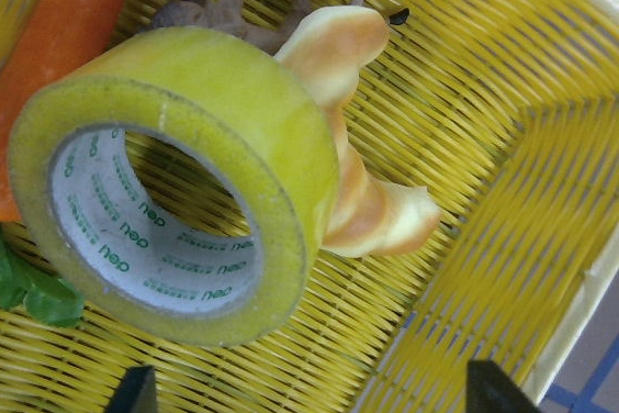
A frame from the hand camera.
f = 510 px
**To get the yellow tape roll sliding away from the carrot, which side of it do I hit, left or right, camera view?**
left

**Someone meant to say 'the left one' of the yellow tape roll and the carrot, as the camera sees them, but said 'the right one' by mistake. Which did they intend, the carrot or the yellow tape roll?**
the carrot

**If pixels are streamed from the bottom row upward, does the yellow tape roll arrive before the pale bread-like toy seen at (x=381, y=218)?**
no

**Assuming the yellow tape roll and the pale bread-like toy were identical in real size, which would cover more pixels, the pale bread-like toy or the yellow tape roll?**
the yellow tape roll

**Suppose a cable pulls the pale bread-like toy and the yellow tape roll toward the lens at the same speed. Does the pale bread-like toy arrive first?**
no

